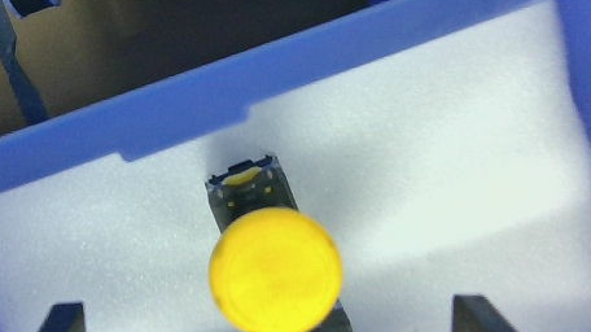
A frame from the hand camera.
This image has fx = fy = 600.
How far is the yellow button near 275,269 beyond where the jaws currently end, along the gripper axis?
0.9 cm
